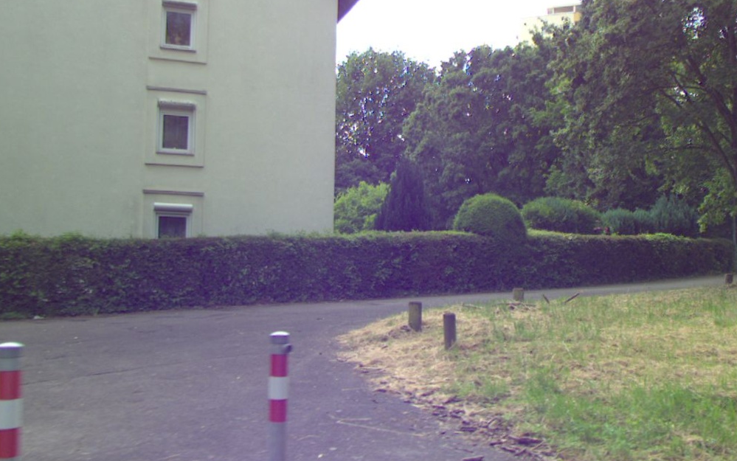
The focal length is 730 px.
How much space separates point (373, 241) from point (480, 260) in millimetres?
3409

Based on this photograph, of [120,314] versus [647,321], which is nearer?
[647,321]

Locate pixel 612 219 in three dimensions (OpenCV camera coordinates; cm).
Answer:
(905, -40, 2744)

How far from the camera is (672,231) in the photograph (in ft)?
97.6

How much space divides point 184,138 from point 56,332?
9.41 metres

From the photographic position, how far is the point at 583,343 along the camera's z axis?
792 centimetres

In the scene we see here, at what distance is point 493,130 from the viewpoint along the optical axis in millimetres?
46458

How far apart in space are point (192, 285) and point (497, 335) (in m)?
8.95

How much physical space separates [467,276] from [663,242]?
10.4 meters

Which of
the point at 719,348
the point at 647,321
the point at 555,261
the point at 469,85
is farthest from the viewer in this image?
the point at 469,85

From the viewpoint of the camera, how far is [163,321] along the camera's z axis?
12.3 metres

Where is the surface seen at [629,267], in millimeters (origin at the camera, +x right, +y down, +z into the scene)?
(8601, 1161, 24463)

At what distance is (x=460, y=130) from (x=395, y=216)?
26230 mm

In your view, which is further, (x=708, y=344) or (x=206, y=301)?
(x=206, y=301)

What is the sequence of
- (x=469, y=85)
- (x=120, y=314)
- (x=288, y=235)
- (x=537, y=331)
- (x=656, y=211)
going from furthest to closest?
(x=469, y=85) > (x=656, y=211) > (x=288, y=235) > (x=120, y=314) > (x=537, y=331)

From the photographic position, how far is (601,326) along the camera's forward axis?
9039 millimetres

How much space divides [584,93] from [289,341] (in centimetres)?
1233

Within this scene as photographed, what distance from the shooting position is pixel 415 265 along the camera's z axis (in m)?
18.6

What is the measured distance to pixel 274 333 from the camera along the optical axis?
10.4m

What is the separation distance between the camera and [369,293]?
1781 centimetres

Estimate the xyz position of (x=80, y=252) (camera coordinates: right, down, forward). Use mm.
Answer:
(-5782, 419, 14509)

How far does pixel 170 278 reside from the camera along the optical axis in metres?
15.4

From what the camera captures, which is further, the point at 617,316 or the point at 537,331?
the point at 617,316
